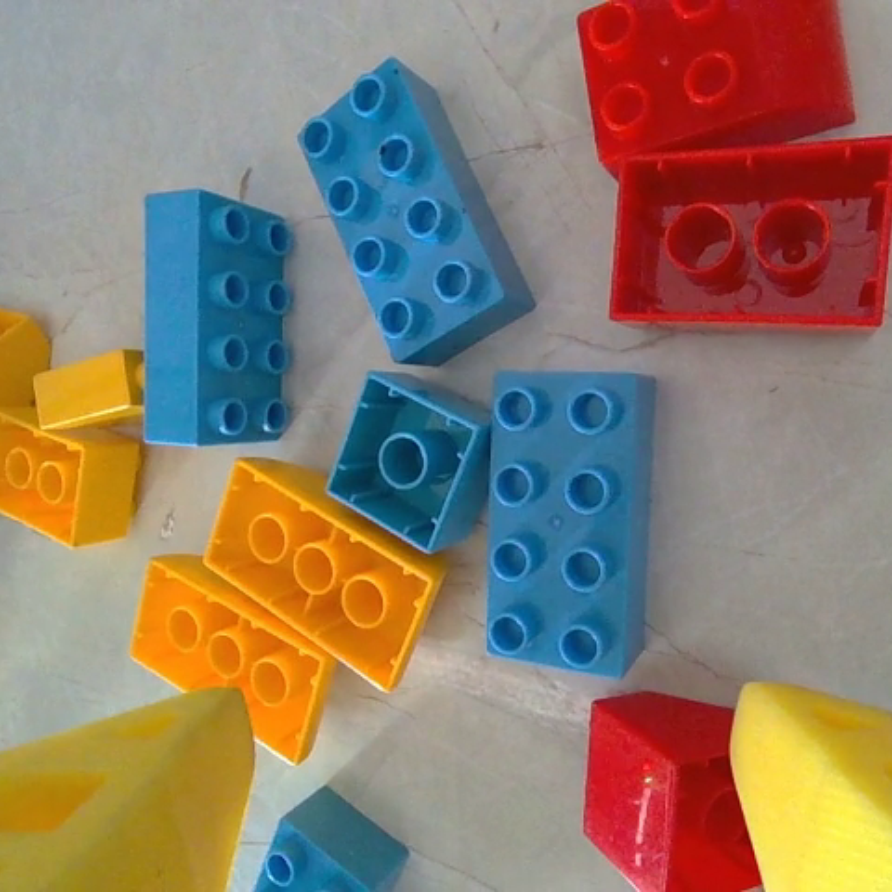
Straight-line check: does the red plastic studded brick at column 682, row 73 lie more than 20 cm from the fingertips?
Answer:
No
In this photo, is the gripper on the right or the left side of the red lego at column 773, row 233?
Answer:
Left
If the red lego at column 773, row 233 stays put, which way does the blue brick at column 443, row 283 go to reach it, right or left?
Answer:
Right
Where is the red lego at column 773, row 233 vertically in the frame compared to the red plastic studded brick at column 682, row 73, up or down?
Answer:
Down
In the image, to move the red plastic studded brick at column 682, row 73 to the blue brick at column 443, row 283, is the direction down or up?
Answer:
Down
